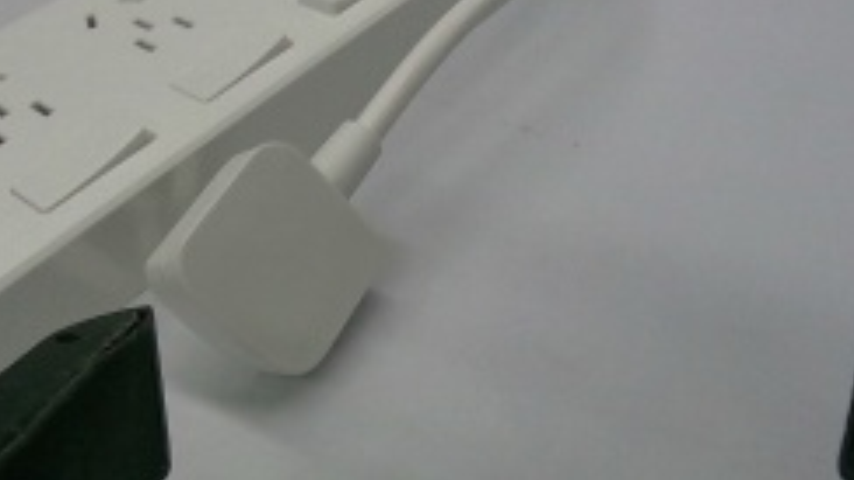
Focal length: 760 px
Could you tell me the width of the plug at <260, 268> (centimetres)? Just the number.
3.6
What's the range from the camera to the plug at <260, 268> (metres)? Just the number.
0.138
